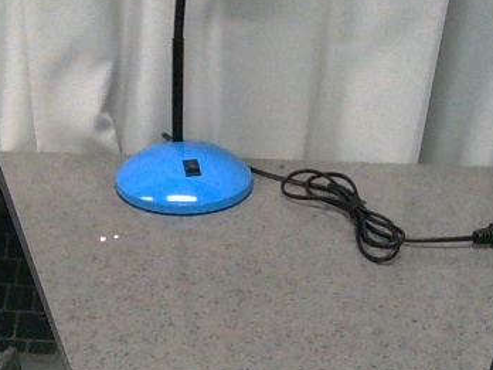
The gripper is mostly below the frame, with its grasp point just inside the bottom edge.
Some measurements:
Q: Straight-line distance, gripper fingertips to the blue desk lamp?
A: The gap is 0.450 m.
